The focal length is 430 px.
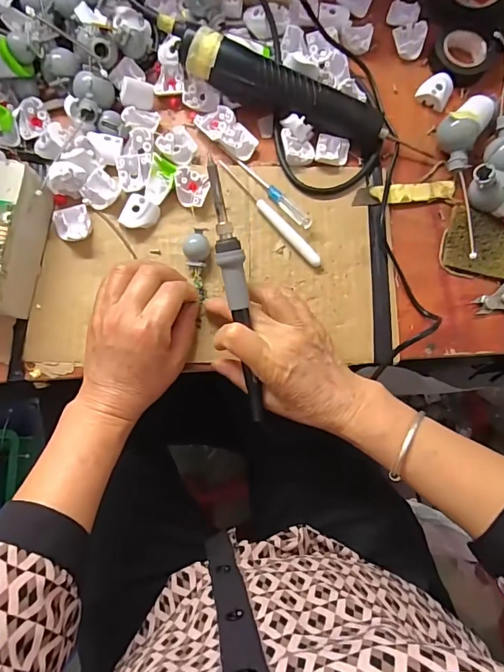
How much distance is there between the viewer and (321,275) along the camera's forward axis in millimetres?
406

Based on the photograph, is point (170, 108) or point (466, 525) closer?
point (466, 525)

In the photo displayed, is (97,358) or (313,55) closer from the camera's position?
(97,358)

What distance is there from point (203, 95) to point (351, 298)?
0.824 feet

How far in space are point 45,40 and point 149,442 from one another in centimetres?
39.6

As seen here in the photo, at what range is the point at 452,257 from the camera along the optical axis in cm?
41.4

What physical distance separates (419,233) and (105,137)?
1.029 ft

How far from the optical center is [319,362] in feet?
1.142

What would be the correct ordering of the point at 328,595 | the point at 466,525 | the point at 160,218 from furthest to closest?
the point at 160,218
the point at 466,525
the point at 328,595

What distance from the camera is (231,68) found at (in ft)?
1.314

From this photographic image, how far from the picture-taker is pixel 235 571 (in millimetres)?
356

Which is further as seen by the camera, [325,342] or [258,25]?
[258,25]

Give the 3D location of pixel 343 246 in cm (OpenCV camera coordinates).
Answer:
(8.6, -8.5, 41.1)

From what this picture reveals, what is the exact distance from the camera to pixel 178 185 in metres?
0.405

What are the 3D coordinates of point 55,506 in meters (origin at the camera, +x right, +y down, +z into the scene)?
(-0.136, 0.118, 0.300)

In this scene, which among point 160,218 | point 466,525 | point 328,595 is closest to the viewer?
point 328,595

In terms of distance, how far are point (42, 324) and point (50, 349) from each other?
0.078ft

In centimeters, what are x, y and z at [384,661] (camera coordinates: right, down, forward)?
(6.2, 15.2, 20.3)

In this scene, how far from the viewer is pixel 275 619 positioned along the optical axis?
27.4cm

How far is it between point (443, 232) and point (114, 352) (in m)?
0.326

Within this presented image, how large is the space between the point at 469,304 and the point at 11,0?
520 mm

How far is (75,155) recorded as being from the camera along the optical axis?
0.397 metres

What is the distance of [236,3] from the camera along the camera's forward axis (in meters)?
0.444
